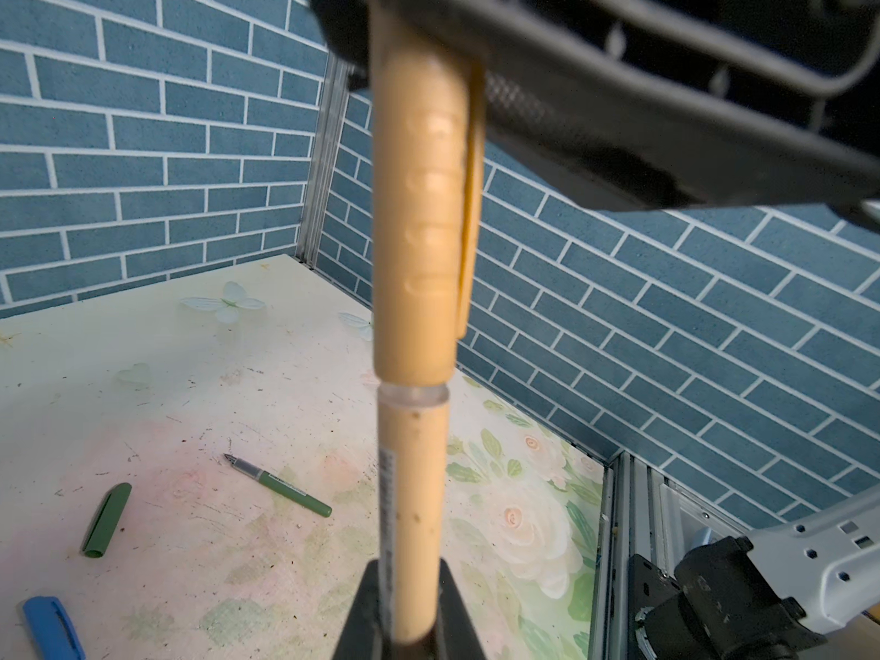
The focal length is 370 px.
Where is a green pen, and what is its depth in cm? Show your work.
Pixel: (247, 468)
Endpoints: (224, 455), (330, 514)
Size in pixels = √((330 − 224)² + (514 − 455)²) = 121 px
True size ≈ 12.5 cm
Depth = focal length × true size ÷ size in pixels = 370 × 12.5 ÷ 121 = 38.2 cm
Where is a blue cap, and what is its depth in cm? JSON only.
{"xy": [49, 622], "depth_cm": 25.2}
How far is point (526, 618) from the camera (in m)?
0.374
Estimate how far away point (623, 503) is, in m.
0.552
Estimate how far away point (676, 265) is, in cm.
51.8
